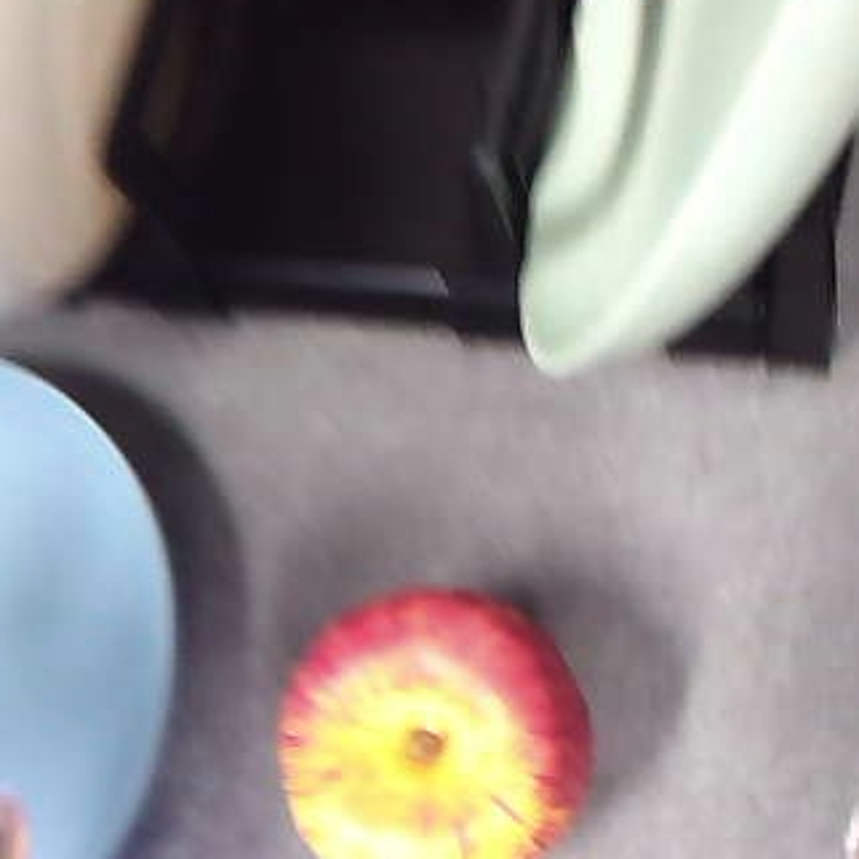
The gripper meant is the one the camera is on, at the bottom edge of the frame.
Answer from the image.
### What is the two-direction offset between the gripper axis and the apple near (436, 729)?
The sideways and vertical offset from the gripper's axis to the apple near (436, 729) is 0.002 m left and 0.048 m down.

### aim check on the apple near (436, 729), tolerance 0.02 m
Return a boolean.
false

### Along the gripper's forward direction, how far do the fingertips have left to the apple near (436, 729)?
To be level with the apple near (436, 729), the gripper must still advance 0.117 m.

